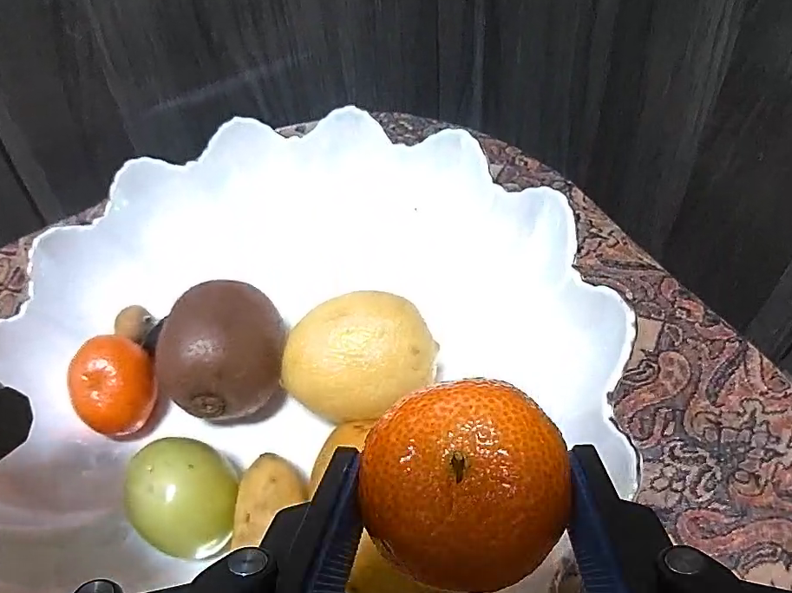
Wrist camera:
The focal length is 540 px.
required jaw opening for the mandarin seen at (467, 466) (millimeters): 42
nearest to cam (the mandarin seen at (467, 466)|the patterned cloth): mandarin
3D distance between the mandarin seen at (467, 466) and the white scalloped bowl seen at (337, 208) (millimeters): 205
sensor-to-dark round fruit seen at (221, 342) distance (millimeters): 196
